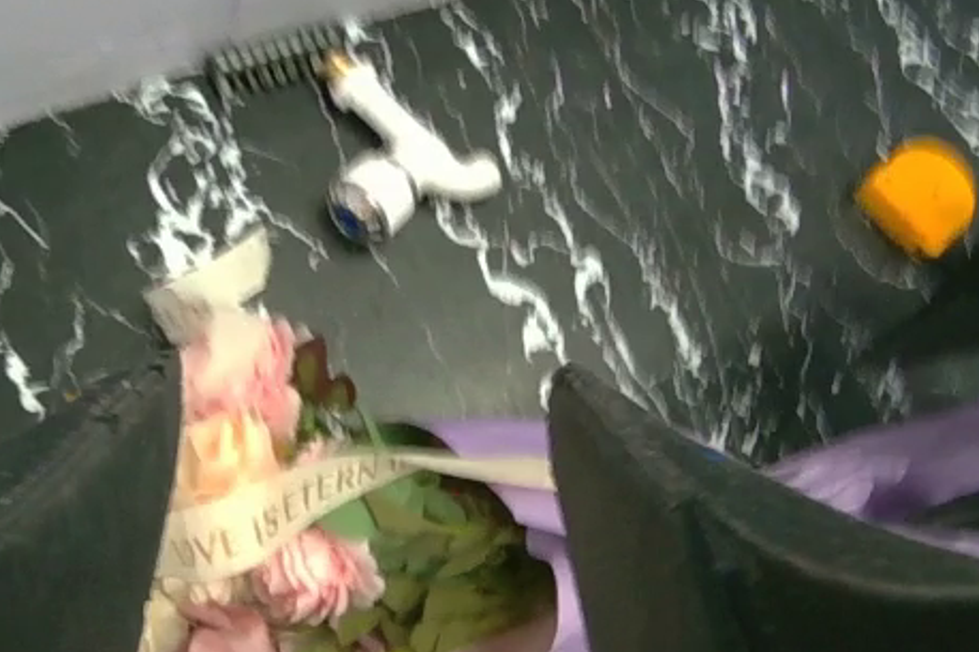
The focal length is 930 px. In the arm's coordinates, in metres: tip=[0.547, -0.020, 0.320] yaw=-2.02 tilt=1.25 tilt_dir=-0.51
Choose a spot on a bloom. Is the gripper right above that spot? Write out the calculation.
Bloom: at (319, 578)
Spot straight below the gripper: (264, 507)
Gap right in the image ≈ 0.023 m
Gap up in the image ≈ -0.022 m
Image right, in the arm's axes = (cos(yaw), sin(yaw)) = (cos(-2.02), sin(-2.02)) = (-0.434, -0.901)
Image up, in the arm's axes = (-sin(yaw), cos(yaw)) = (0.901, -0.434)
Move = gap right × image right + gap up × image up = 0.023 × (-0.434, -0.901) + (-0.022) × (0.901, -0.434) = (-0.030, -0.011) m
Goal = tip + move = (0.547, -0.020) + (-0.030, -0.011) = (0.517, -0.031) m
Length of the move = √((-0.030)² + (-0.011)²) = 0.032 m
Lined up (within 0.02 m)? 0.032 ≥ 0.02, so no
